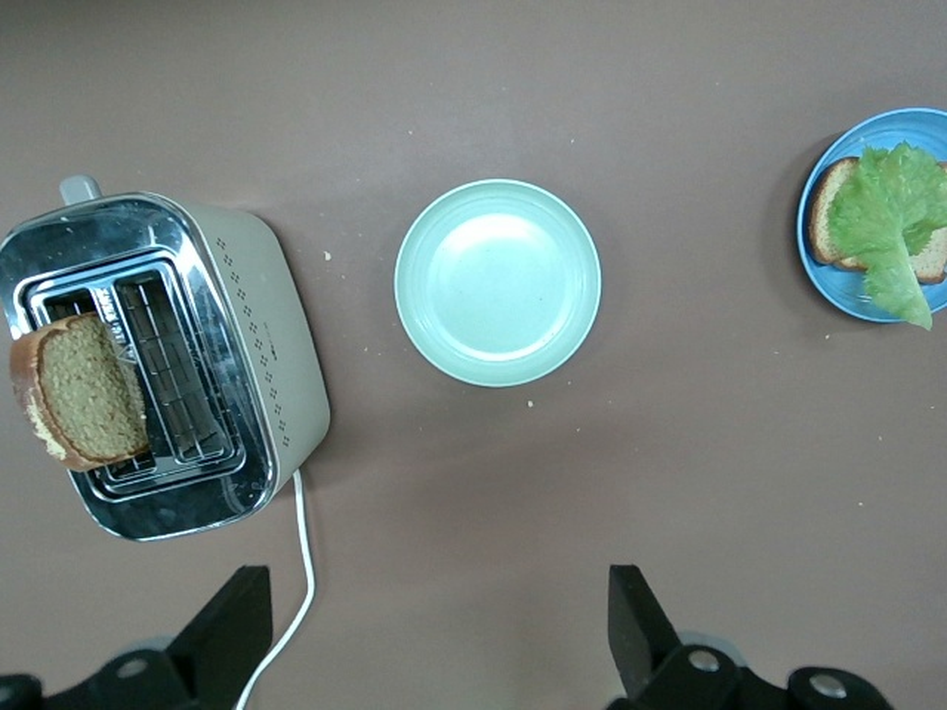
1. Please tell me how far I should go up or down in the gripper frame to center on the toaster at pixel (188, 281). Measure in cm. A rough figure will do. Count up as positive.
10
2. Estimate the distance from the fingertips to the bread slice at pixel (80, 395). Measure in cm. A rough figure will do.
34
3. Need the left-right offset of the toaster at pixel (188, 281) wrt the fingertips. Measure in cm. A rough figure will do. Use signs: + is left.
19
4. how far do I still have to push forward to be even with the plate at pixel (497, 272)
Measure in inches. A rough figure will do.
16
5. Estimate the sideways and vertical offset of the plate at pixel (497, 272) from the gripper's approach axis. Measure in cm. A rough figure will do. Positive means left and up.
-3, 11
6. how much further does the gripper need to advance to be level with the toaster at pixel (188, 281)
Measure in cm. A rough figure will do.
24
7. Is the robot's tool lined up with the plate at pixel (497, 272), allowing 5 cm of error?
No.
